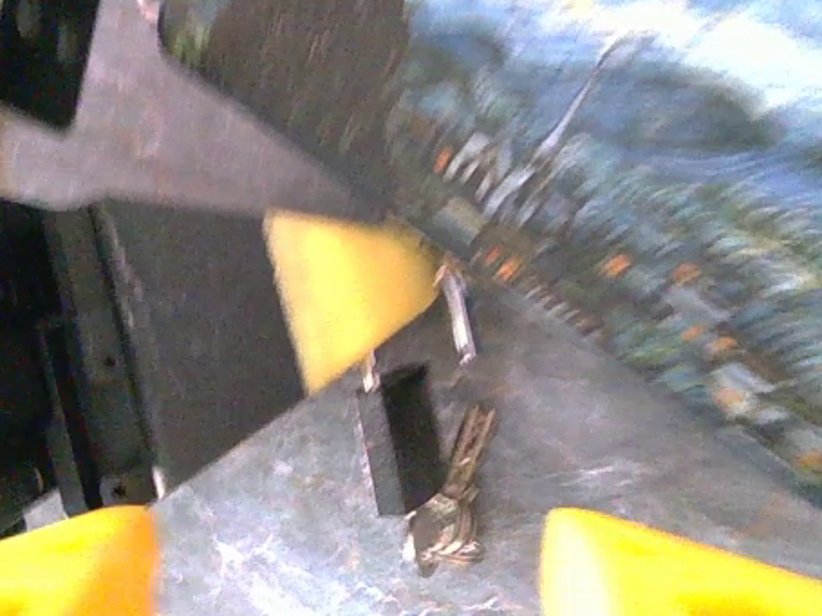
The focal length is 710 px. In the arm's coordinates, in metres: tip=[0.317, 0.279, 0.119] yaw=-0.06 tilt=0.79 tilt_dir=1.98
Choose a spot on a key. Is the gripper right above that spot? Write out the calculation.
Key: pixel (447, 512)
Going straight down, the gripper lands at: (518, 494)
Gap right in the image ≈ -0.020 m
Gap up in the image ≈ -0.005 m
Image right, in the arm's axes = (cos(yaw), sin(yaw)) = (cos(-0.06), sin(-0.06)) = (0.998, -0.060)
Image up, in the arm's axes = (-sin(yaw), cos(yaw)) = (0.060, 0.998)
Move = gap right * image right + gap up * image up = -0.020 * (0.998, -0.060) + (-0.005) * (0.060, 0.998) = (-0.020, -0.004) m
Target = tip + move = (0.317, 0.279) + (-0.020, -0.004) = (0.297, 0.275) m
Length of the move = sqrt((-0.020)^2 + (-0.004)^2) = 0.02040 m
Lined up (within 0.02 m)? 0.02040 >= 0.02, so no
